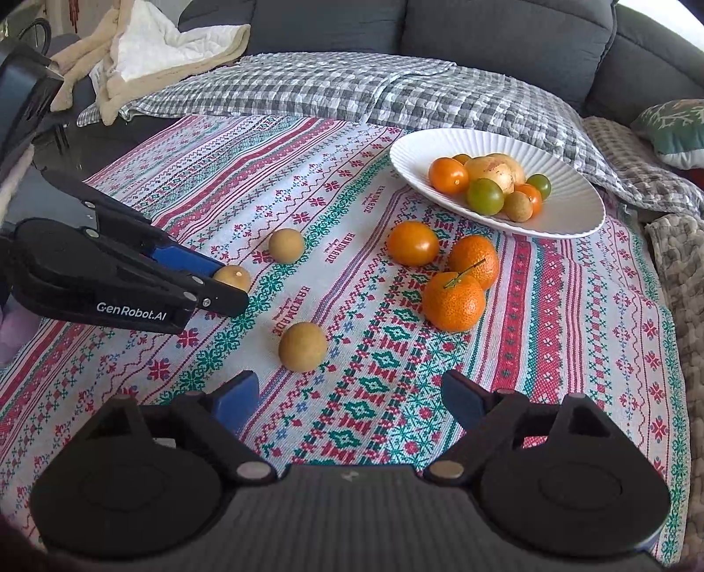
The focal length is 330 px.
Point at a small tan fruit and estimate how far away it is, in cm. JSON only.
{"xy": [304, 344], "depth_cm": 16.7}
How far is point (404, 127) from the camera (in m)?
0.40
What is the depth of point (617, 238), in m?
0.26
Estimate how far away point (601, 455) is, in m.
0.05
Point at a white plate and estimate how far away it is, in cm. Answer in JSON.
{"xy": [573, 211], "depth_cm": 24.1}
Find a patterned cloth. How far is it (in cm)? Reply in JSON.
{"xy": [575, 316], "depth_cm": 19.7}
